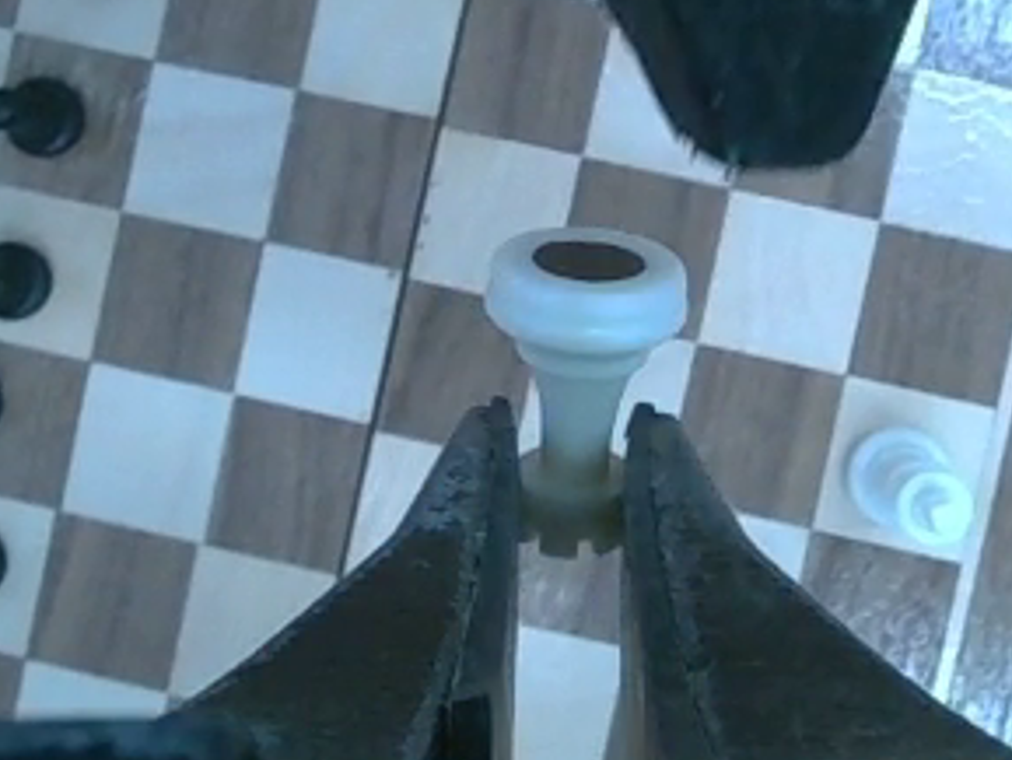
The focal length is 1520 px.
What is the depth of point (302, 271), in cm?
30.0
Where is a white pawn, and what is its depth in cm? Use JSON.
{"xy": [590, 285], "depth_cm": 12.9}
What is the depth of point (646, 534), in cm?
11.0
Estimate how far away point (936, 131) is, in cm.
29.5
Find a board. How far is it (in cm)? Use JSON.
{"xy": [372, 103], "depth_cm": 30.0}
